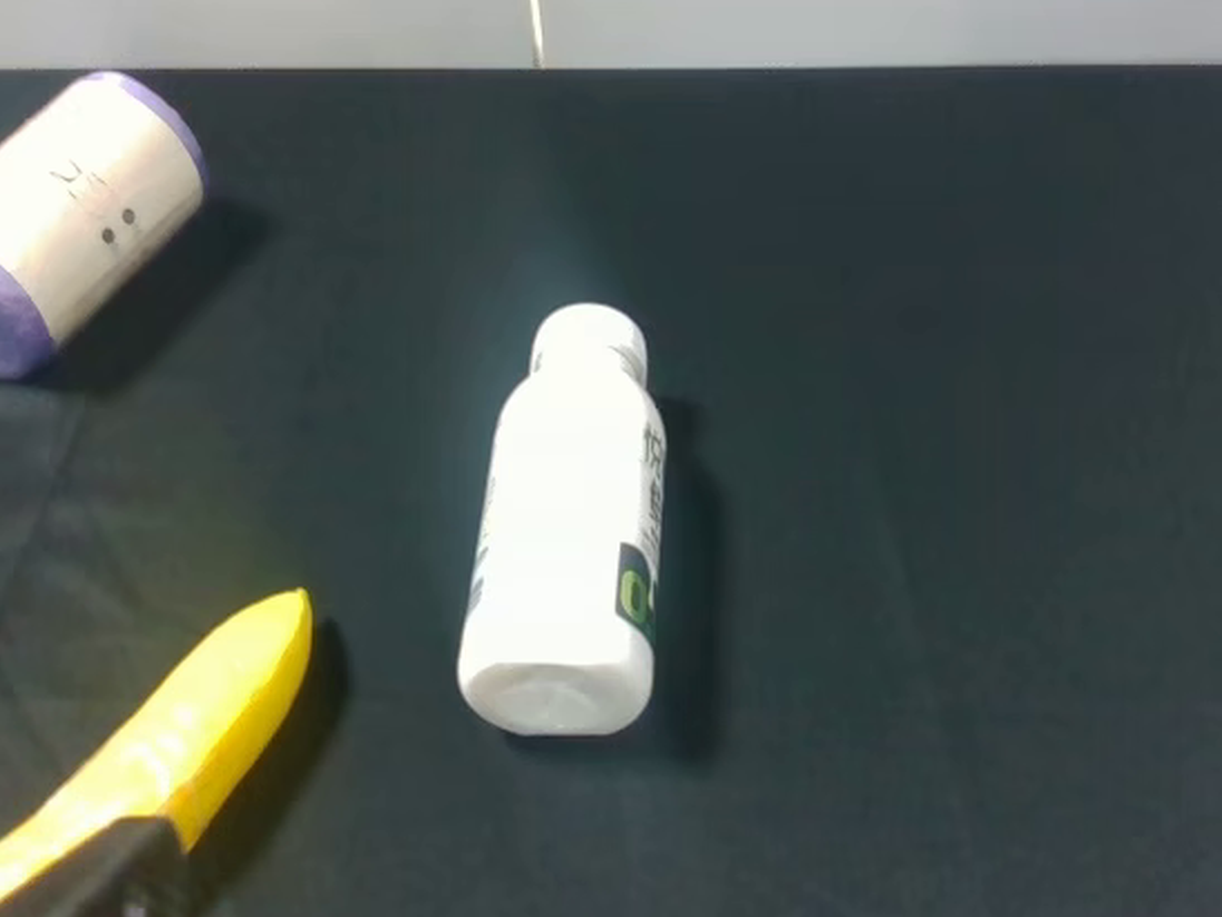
(1) Judging by the image, how wide do you think the small white bottle @ (558, 632) is? A rough figure will do.
Solution: 2 inches.
(2) Along the viewing direction, how far away is the small white bottle @ (558, 632)? A rough figure will do.
Solution: 15 inches.
